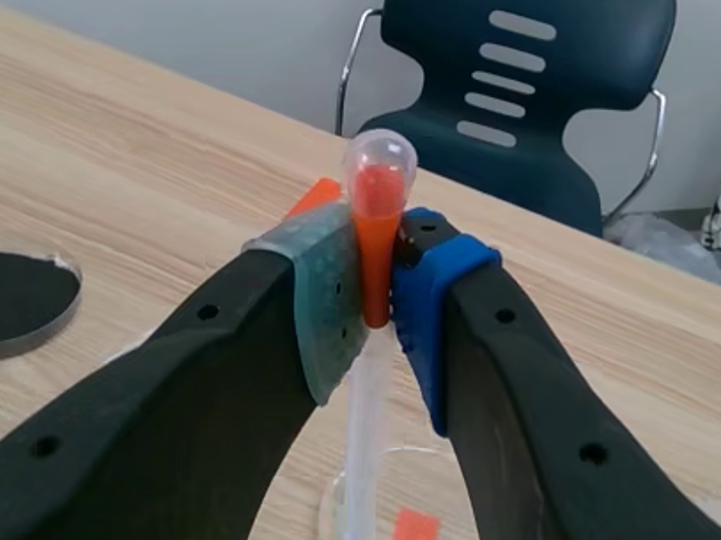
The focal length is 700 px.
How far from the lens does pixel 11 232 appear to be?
44.9cm

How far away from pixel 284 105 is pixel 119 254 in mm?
859

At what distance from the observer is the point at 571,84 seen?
1080 millimetres

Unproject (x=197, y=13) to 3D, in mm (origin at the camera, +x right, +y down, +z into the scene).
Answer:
(-258, -409, 1108)

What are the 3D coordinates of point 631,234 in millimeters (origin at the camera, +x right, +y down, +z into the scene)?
(660, -85, 1629)

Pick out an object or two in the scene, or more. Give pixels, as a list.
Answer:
- pipette [364, 470]

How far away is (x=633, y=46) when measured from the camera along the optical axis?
3.295 ft

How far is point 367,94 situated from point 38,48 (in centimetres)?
74.3

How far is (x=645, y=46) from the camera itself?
1.00 meters

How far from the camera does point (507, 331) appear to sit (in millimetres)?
83

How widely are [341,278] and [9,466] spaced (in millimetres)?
56

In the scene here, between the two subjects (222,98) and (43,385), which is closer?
(43,385)

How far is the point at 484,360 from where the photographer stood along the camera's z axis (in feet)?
0.27

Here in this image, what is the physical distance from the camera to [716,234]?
1664 mm

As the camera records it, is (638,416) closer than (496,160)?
Yes

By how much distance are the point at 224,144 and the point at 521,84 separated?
2.309 ft

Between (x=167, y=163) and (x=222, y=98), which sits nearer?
(x=167, y=163)

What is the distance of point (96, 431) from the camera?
0.07m
